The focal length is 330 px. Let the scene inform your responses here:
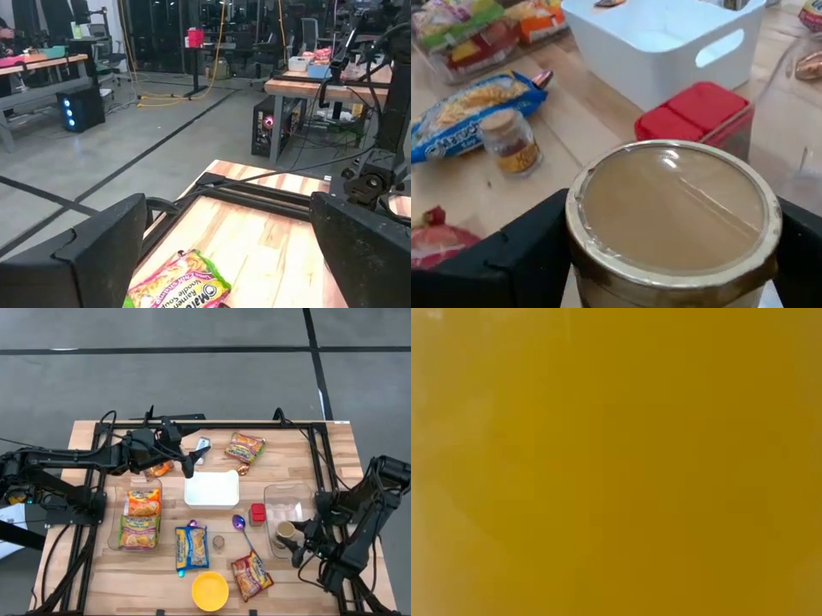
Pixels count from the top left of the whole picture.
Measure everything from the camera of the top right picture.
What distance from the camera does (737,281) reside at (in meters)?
0.07

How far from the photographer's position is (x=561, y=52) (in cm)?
47.4

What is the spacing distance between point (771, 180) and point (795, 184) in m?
0.02

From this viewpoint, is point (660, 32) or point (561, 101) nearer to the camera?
point (561, 101)

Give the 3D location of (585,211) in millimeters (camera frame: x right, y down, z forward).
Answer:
(-8, 15, 90)

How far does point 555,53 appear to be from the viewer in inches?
18.80

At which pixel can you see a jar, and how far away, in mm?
(670, 232), 85 mm

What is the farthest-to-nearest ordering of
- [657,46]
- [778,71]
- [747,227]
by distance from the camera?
[657,46] > [778,71] > [747,227]

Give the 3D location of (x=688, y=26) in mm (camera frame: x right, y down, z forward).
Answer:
(90, -158, 406)

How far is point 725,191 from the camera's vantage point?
0.09 metres

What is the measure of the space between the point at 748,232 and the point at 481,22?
1.489 ft

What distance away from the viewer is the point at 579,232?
8.3 cm

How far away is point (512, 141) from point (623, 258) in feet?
0.74

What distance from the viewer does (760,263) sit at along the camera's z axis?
0.07 meters

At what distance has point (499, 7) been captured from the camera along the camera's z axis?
1.455 ft

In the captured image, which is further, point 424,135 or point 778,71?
point 778,71

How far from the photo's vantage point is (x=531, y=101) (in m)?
0.35

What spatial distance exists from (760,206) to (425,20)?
0.48 m
